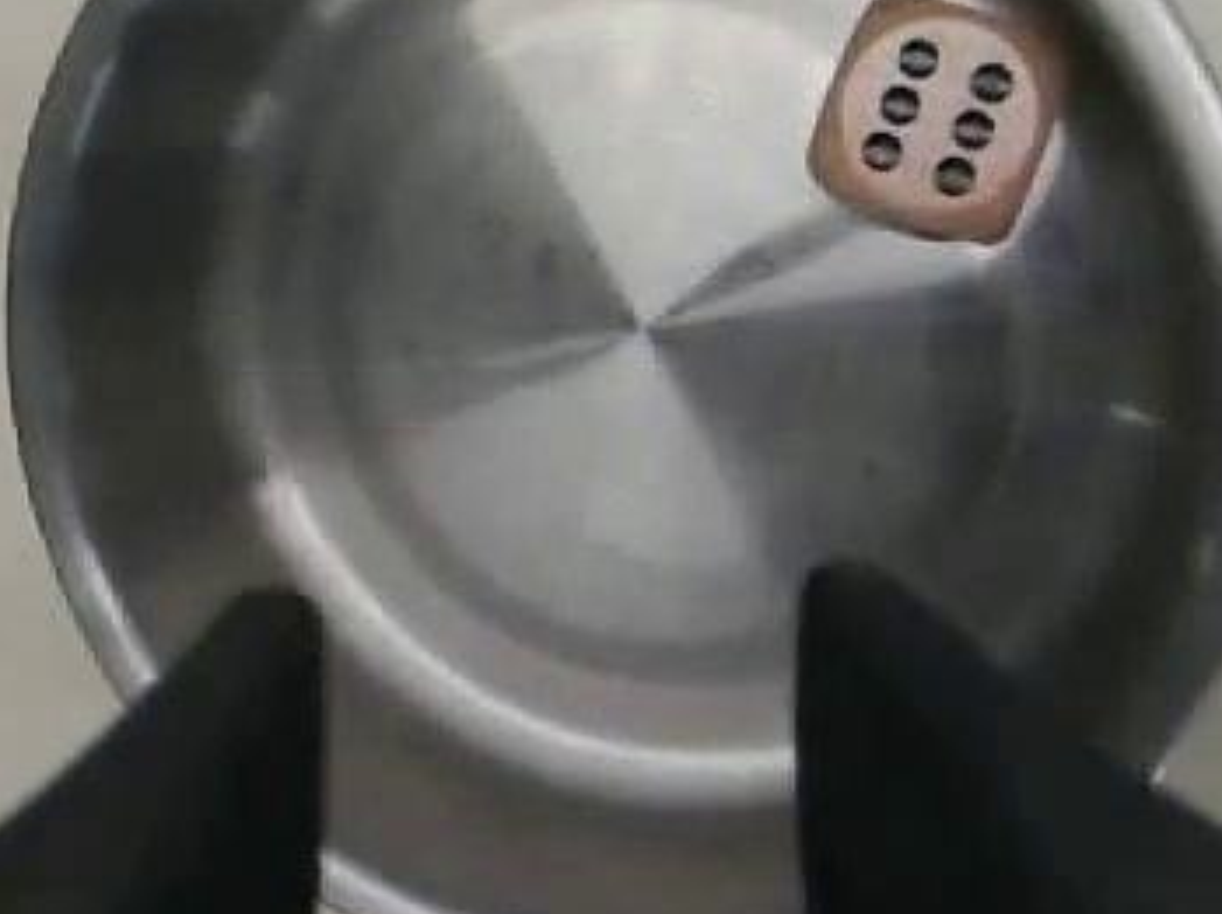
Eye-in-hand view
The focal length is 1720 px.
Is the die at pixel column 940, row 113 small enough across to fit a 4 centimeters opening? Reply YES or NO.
YES
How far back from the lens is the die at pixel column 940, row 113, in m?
Roughly 0.228 meters from the viewpoint.
